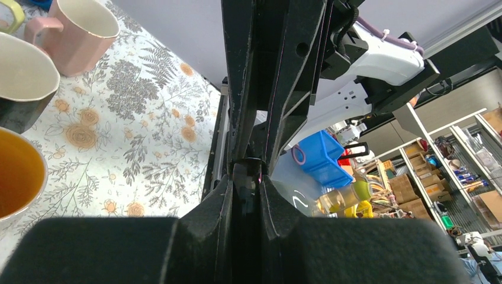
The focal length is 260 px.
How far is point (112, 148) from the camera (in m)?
0.415
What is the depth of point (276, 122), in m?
0.148
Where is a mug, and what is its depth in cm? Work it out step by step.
Location: (30, 77)
Opposite edges: (30, 44), (30, 127)
Apparent size = 127 − 44 = 83 px
Real size ≈ 9.2 cm
Distance = focal length × real size / apparent size = 260 × 9.2 / 83 = 28.8 cm
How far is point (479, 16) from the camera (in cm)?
65.2
